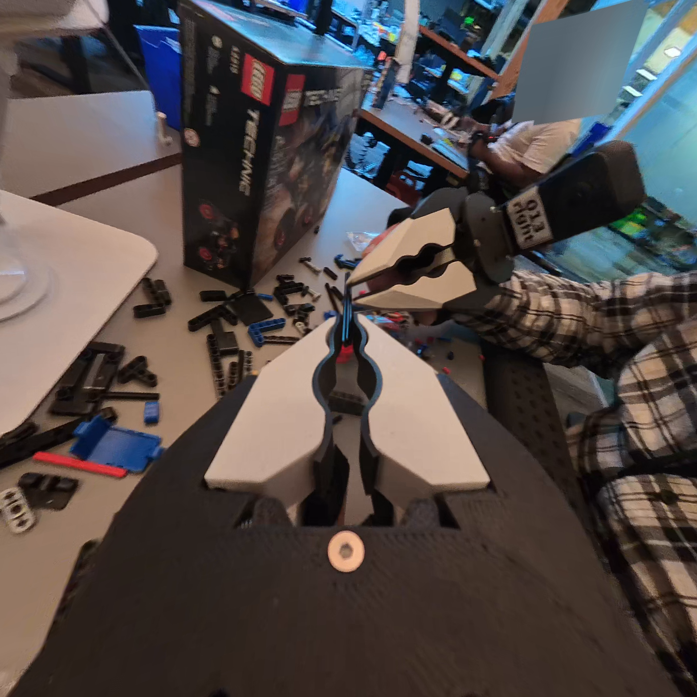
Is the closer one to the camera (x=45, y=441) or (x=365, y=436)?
(x=365, y=436)

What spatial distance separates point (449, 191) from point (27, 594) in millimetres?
333

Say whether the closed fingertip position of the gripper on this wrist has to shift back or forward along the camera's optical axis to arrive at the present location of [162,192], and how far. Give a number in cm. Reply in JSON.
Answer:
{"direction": "forward", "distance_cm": 20.8}

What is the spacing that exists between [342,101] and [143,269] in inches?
10.16

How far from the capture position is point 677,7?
10.020 feet

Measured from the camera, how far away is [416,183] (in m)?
2.123

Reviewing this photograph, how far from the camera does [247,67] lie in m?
0.184

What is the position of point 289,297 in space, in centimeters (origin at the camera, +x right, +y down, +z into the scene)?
(-6.7, -5.8, 33.3)

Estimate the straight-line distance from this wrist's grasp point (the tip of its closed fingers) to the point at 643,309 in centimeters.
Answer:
38.3

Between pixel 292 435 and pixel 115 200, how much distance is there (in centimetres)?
39.2

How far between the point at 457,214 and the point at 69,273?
0.316 meters

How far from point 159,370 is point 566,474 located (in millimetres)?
396

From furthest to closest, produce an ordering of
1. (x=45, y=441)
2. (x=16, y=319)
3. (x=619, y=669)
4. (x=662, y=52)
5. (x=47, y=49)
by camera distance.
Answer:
1. (x=662, y=52)
2. (x=47, y=49)
3. (x=16, y=319)
4. (x=45, y=441)
5. (x=619, y=669)

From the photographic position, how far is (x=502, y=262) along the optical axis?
23.7cm

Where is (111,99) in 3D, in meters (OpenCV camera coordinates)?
(-0.360, -0.378, 0.445)

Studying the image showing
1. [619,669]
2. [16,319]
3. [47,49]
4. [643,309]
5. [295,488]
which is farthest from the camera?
[47,49]

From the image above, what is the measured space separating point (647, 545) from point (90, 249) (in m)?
0.529

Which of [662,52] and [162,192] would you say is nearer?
[162,192]

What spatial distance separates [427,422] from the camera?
7.8 cm

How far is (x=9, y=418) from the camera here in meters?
0.173

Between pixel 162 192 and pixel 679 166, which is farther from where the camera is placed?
pixel 679 166

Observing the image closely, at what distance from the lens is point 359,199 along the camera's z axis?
0.581 meters

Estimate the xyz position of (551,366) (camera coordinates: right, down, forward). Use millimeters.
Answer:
(1348, 122, 1941)

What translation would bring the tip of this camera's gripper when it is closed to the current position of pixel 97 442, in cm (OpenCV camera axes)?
(-15.6, 7.4, 3.0)

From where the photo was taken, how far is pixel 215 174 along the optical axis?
0.233 m

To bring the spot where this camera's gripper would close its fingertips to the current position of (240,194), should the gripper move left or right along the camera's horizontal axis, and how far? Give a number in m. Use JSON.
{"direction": "left", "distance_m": 0.089}

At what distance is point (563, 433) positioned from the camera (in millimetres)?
343
